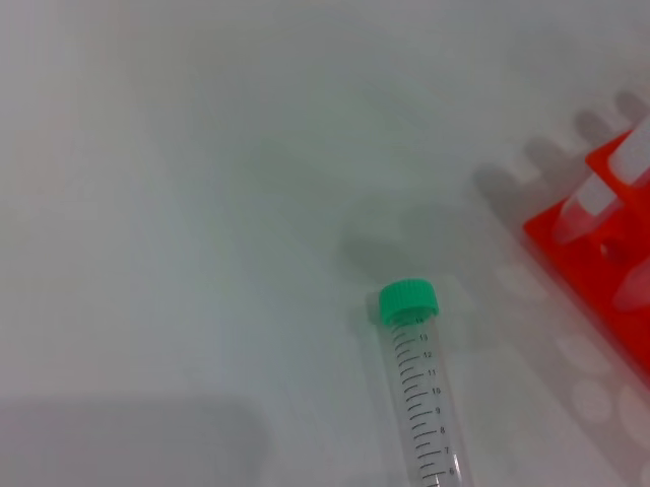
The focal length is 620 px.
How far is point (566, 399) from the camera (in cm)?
22.8
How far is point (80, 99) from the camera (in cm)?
24.6
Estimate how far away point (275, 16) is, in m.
0.297
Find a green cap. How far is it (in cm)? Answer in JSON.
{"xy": [407, 301], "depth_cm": 21.3}
